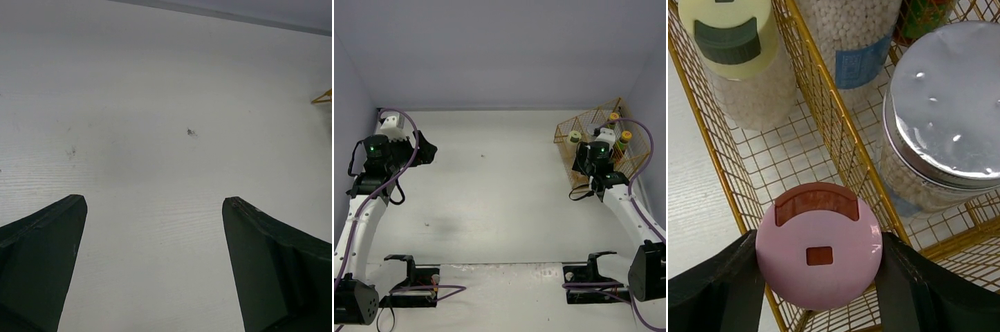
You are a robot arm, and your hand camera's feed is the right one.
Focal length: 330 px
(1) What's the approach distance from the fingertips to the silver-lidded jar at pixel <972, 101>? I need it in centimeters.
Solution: I'd say 1.0cm.
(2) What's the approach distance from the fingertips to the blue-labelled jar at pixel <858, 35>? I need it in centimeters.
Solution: I'd say 8.2cm.
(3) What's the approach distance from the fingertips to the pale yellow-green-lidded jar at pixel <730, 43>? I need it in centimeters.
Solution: I'd say 7.7cm.
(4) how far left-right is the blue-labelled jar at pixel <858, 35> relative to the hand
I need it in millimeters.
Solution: Approximately 18mm right.
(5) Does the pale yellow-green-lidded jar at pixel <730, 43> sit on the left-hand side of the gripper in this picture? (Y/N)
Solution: Y
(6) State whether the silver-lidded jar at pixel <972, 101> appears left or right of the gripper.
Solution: That's right.
